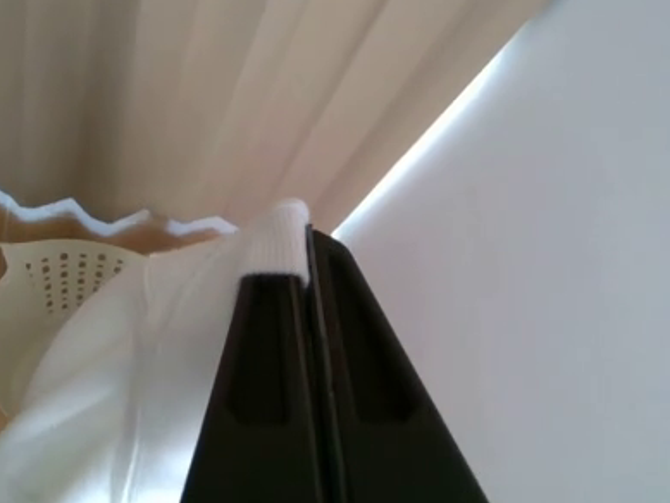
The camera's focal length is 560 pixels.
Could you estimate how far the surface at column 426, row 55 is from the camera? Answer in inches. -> Roughly 40.7 inches.
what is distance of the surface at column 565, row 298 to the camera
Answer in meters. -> Roughly 0.854 meters.
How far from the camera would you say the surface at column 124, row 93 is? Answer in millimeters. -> Roughly 1005 millimeters.
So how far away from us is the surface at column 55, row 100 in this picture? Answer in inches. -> Roughly 39.7 inches.
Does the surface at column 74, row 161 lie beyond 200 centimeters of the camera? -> No.
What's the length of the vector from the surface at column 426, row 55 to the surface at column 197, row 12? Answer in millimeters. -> Roughly 405 millimeters.
